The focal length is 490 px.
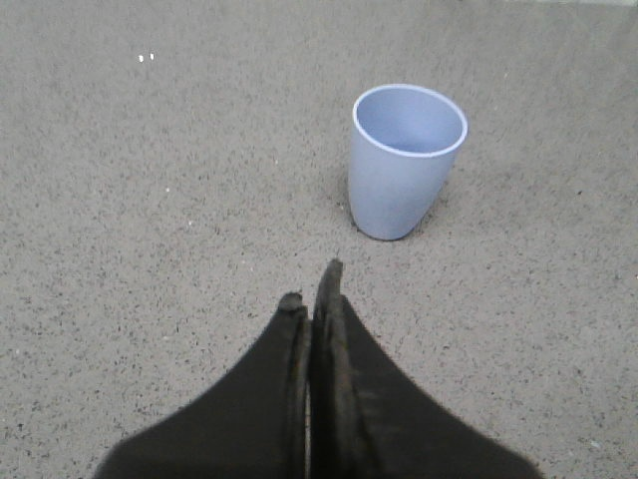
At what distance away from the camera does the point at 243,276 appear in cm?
36.3

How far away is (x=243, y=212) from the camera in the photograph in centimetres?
40.4

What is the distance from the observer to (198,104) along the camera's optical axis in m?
0.50

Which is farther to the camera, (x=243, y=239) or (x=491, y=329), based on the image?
(x=243, y=239)

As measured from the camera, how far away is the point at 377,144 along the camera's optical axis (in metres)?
0.31

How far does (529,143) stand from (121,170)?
391 mm

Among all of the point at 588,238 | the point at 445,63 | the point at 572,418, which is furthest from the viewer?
the point at 445,63

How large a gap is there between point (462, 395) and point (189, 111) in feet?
1.17

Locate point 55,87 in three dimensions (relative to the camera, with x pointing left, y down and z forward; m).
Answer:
(0.266, -0.131, 0.497)

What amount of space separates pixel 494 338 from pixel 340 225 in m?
0.14

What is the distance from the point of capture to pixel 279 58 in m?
0.56

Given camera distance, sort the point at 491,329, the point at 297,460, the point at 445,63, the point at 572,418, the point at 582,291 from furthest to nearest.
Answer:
the point at 445,63, the point at 582,291, the point at 491,329, the point at 572,418, the point at 297,460

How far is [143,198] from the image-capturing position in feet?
1.33

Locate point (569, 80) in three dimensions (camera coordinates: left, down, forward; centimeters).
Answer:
(-29.2, -16.0, 57.7)

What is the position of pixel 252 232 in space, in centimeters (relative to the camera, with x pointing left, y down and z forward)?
(5.4, 1.2, 39.2)

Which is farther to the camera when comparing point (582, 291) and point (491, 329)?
point (582, 291)

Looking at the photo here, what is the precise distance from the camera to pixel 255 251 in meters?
0.38

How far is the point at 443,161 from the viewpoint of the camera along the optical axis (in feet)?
1.04

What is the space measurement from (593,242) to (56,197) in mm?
444

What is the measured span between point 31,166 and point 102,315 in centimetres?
17.2

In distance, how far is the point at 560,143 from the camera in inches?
19.57

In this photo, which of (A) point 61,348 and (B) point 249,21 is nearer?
(A) point 61,348

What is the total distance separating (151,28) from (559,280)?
20.29 inches
